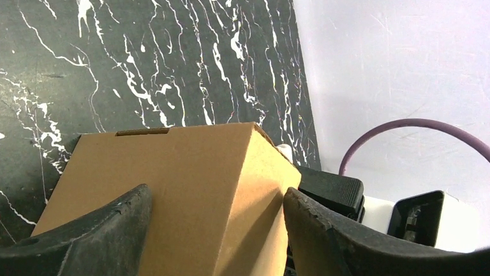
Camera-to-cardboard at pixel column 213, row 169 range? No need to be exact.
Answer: ~13 cm.
